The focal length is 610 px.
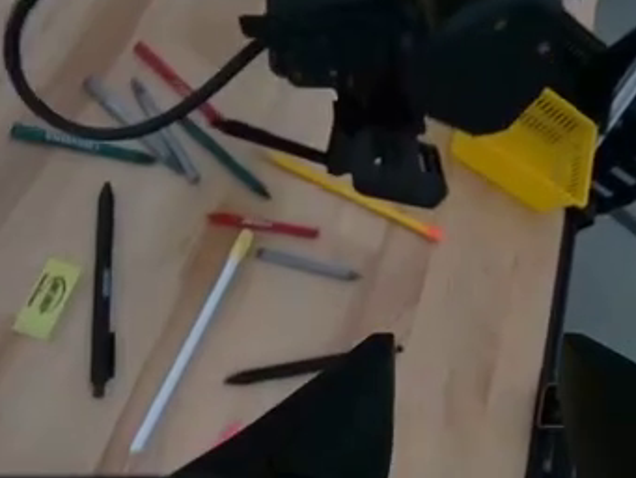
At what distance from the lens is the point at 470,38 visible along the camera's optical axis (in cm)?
25.5

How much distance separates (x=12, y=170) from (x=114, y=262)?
8.4cm

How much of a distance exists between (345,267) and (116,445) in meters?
0.211

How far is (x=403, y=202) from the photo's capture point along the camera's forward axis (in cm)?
35.0

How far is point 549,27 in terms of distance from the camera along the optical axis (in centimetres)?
24.7

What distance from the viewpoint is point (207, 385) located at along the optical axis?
1.420ft

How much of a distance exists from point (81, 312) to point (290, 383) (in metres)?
0.147

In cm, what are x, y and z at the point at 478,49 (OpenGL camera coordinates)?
(7.0, 8.3, -25.9)

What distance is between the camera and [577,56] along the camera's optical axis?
0.696 meters

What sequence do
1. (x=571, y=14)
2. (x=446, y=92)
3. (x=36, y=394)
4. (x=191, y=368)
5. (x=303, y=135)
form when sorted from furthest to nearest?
1. (x=571, y=14)
2. (x=303, y=135)
3. (x=191, y=368)
4. (x=36, y=394)
5. (x=446, y=92)

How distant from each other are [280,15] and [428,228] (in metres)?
0.269

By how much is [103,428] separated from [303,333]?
149 millimetres

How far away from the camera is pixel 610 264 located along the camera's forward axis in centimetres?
189.8

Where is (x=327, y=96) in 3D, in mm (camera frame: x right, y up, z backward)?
(11, 129, -559)

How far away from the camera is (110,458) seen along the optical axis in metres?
0.396

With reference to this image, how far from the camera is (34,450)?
0.382m

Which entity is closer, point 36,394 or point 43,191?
point 36,394

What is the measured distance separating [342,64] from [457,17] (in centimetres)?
10.4

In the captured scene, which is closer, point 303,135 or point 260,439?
point 260,439

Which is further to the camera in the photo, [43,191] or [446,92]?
[43,191]

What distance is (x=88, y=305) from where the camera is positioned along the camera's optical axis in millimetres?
421

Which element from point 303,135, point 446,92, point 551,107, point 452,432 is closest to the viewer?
point 446,92

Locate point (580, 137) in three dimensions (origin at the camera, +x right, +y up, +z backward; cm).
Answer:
(28.9, 11.3, -63.0)
